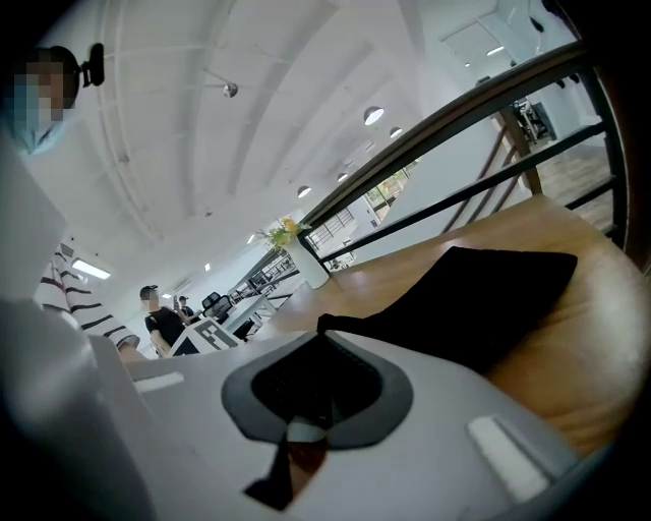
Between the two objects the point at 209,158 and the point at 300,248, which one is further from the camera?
the point at 209,158

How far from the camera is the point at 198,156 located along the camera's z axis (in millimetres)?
2602

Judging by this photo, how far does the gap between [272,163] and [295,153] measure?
0.830 metres

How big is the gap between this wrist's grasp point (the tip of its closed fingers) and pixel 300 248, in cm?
57.4

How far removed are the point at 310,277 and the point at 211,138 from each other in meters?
3.991

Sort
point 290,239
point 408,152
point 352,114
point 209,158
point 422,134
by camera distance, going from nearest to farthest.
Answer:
point 422,134 → point 408,152 → point 290,239 → point 209,158 → point 352,114

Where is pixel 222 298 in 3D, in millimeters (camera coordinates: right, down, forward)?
(-1883, 793, 2553)

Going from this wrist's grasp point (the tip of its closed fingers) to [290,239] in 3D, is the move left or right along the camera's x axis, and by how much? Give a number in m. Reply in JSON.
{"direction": "left", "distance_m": 0.128}

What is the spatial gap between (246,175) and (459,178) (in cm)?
527.9

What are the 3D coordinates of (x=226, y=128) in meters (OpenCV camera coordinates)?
(-2.110, -2.795, 2.477)

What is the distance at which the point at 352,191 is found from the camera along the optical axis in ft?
1.844

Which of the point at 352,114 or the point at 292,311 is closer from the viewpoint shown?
the point at 292,311

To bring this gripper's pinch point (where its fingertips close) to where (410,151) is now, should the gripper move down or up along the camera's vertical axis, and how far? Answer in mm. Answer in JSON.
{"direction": "up", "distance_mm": 375}

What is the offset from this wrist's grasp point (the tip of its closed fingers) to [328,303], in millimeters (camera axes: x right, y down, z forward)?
(24, 105, 397)

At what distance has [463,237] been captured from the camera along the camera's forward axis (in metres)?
0.308

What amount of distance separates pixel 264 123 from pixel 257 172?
177.8cm

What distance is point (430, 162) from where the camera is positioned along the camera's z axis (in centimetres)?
137.0

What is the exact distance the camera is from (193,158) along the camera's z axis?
2.541 m

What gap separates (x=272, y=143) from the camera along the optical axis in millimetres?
3694

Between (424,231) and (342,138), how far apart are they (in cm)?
478.2

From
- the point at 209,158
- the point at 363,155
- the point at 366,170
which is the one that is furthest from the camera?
the point at 363,155

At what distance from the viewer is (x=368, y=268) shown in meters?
0.545

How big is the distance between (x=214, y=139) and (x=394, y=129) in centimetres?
560.6

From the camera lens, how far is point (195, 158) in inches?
101.59

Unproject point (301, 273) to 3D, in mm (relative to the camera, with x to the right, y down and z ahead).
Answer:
(-97, 77, 696)

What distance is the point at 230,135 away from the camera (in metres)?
2.727

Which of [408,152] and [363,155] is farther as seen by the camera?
[363,155]
